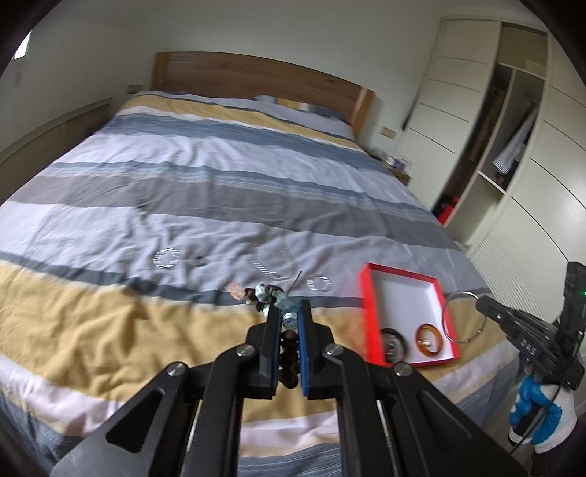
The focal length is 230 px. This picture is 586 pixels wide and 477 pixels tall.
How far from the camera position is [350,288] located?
41.7 cm

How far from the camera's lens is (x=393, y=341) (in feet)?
1.148

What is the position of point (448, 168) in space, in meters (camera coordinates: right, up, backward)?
(1.226, 0.608, -1.349)

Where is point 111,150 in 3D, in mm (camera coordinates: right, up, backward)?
(-671, 365, -591)

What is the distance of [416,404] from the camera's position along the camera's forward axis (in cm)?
4.4

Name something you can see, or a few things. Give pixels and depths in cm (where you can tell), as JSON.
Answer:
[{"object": "striped bedspread", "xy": [182, 176], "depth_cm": 55.5}, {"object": "amber bangle", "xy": [430, 339]}, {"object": "wardrobe", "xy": [513, 128]}, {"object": "dark bangle", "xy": [393, 343]}, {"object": "red box", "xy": [366, 312], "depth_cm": 37.5}]

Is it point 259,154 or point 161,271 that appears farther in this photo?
point 259,154

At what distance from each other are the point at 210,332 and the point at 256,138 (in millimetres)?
932

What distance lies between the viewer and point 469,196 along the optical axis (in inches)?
50.47

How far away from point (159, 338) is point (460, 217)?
6.432 ft

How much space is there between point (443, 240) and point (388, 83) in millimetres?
1711

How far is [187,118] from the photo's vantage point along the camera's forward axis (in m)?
1.035

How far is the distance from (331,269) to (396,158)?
6.712ft

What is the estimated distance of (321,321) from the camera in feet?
1.131

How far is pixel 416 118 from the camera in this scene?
1.644m

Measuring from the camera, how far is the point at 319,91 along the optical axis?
59.55 inches

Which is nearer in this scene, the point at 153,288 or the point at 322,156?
the point at 153,288

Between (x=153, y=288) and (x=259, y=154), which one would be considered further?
(x=259, y=154)
